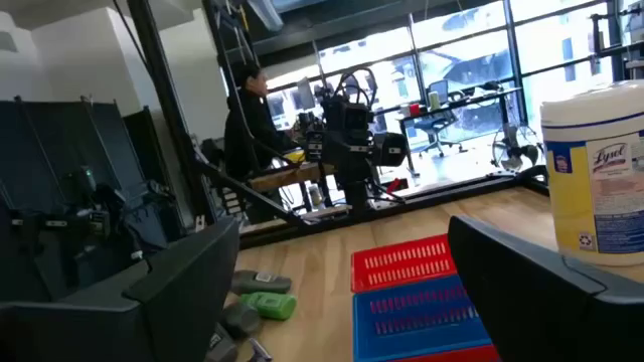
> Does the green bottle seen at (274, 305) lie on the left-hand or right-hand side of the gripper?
Left.
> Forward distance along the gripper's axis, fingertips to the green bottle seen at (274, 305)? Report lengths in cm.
About 28.2cm.
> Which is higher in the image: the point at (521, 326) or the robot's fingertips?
The robot's fingertips.
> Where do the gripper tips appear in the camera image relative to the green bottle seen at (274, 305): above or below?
Above.
